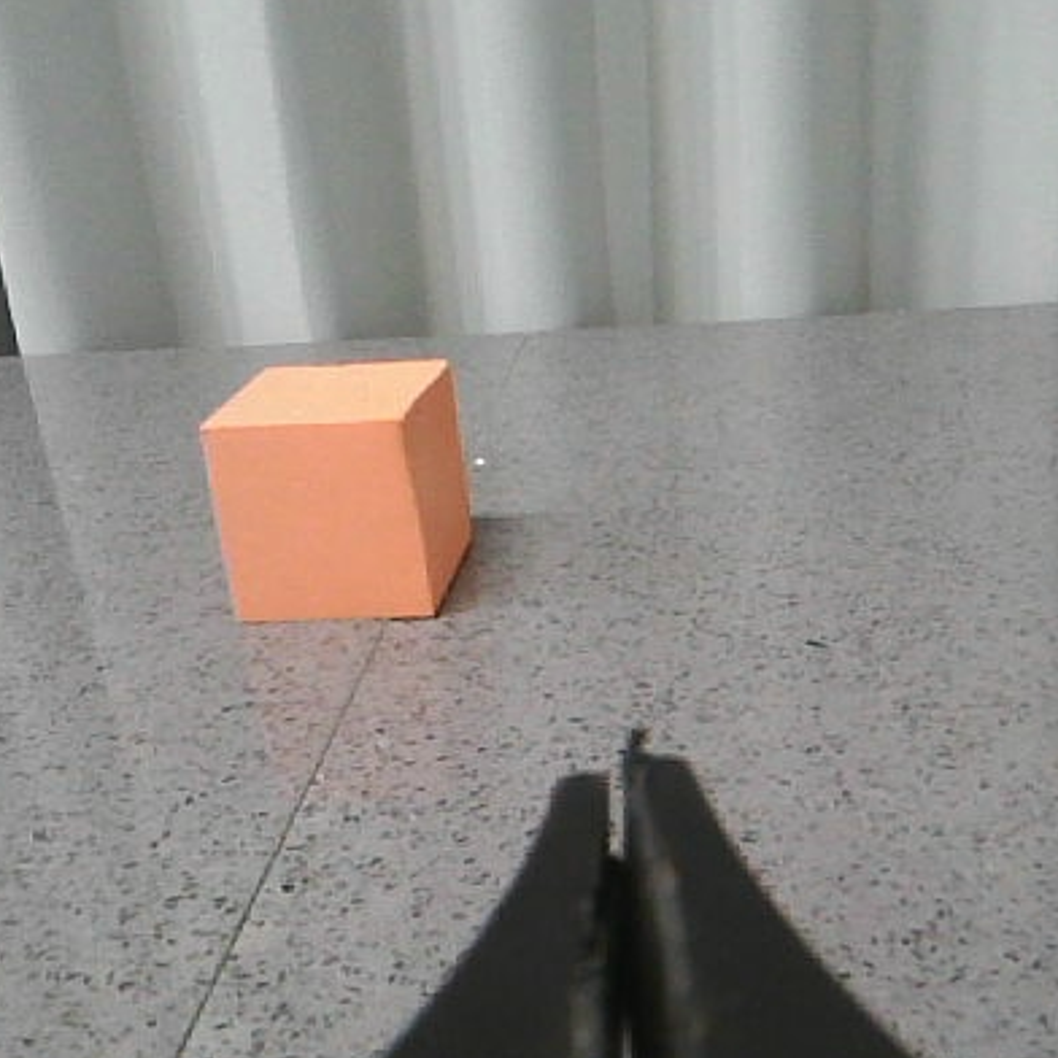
Prompt: How far back from the lens is the orange cube at (336, 489)? Reply in plain English.
Response: Maybe 38.0 centimeters.

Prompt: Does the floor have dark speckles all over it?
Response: Yes, it does.

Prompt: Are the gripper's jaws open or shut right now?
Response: The jaws look shut, with their tips nearly touching.

Prompt: What gripper opening do I need for the orange cube at (336, 489)? Reply in plain English.
Response: I'd put it at 8.1 centimeters.

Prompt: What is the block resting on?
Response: A grey speckled floor

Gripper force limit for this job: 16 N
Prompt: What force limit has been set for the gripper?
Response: 16 N

